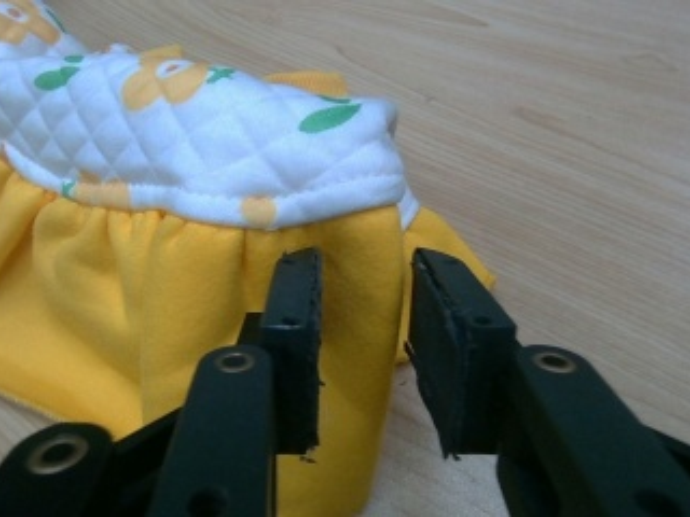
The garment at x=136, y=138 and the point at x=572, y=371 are 9 cm apart.
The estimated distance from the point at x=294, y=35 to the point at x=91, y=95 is 16 cm.
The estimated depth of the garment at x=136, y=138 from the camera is 10 cm.
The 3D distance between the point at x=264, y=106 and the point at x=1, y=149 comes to 8 cm.
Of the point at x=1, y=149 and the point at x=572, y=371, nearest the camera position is the point at x=572, y=371.
